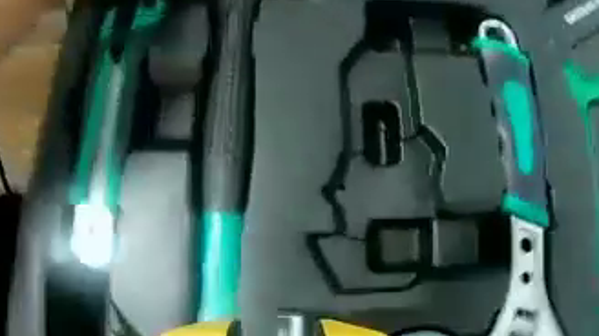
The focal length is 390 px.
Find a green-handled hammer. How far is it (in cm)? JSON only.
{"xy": [220, 199], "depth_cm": 16.5}
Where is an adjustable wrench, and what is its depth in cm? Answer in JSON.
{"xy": [515, 240], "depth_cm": 15.0}
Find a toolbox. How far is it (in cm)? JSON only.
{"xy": [302, 72], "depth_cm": 17.7}
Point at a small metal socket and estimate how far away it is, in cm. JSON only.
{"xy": [287, 333], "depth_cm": 14.3}
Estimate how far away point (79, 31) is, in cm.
19.6
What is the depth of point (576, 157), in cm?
15.7
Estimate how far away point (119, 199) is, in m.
0.16
